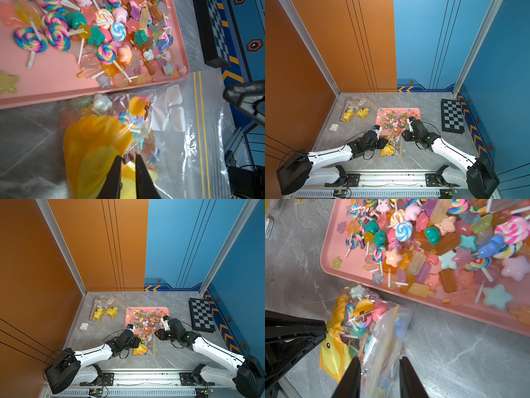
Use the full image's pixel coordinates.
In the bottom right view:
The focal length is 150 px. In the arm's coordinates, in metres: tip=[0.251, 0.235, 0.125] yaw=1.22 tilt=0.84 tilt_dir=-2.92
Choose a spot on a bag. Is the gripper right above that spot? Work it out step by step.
Bag: pixel (357, 315)
Going straight down, the gripper lands at: (427, 339)
Error right in the image ≈ -0.073 m
Error up in the image ≈ 0.027 m
Image right, in the arm's axes = (cos(yaw), sin(yaw)) = (cos(1.22), sin(1.22)) = (0.344, 0.939)
Image up, in the arm's axes = (-sin(yaw), cos(yaw)) = (-0.939, 0.344)
Move = error right * image right + error up * image up = -0.073 * (0.344, 0.939) + 0.027 * (-0.939, 0.344) = (-0.050, -0.059) m
Target = tip + move = (0.251, 0.235) + (-0.050, -0.059) = (0.201, 0.176) m
Distance to move = sqrt((-0.050)^2 + (-0.059)^2) = 0.077 m
Lined up (within 0.02 m)? 0.077 >= 0.02, so no
